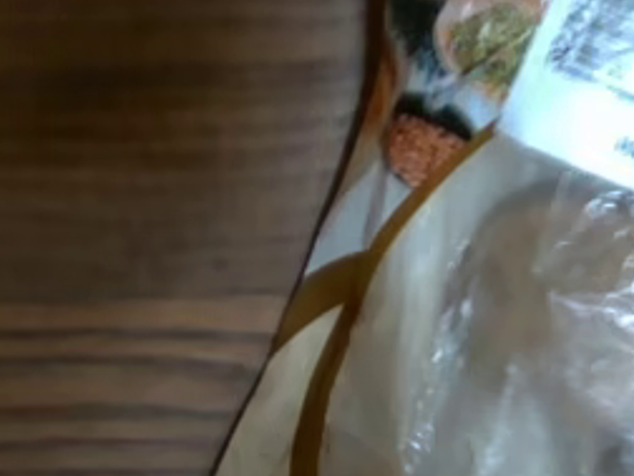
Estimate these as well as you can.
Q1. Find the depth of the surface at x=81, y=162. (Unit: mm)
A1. 141 millimeters

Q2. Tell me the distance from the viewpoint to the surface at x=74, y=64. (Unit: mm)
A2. 138 millimeters

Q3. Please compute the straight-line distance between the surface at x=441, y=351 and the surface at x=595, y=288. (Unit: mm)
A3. 26 millimeters

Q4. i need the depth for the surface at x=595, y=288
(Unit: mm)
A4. 118 millimeters

